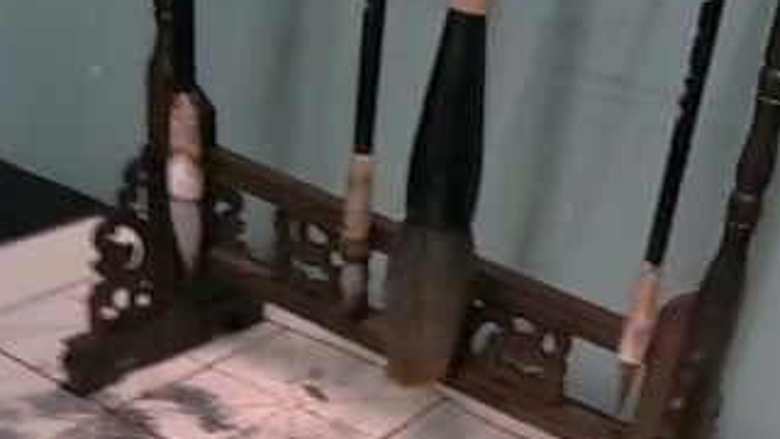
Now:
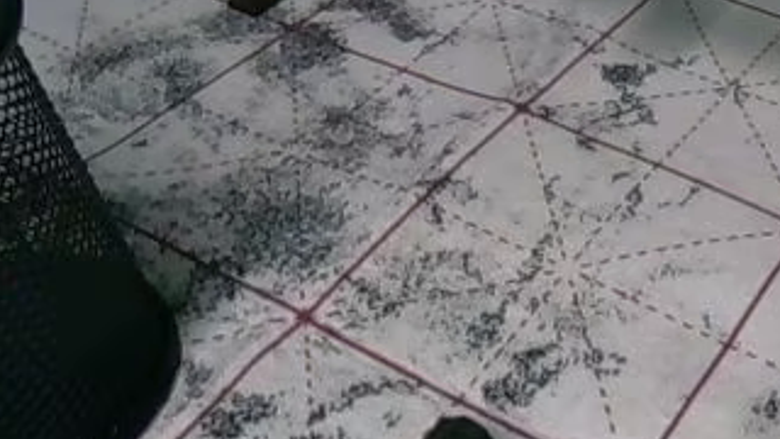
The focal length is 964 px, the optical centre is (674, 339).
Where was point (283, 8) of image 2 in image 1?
[109, 393]
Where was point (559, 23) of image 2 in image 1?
[342, 429]
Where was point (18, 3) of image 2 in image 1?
out of view
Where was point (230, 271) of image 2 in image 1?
out of view
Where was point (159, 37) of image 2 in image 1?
out of view
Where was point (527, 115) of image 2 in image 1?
out of view
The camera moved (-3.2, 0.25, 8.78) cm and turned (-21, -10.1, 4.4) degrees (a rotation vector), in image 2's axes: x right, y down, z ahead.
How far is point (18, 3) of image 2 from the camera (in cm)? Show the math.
Match in image 1: out of view, so can't triangulate
Depth by eye: about 17.3 cm
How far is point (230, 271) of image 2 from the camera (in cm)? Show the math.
Match in image 1: out of view, so can't triangulate
Depth by eye: about 25.8 cm
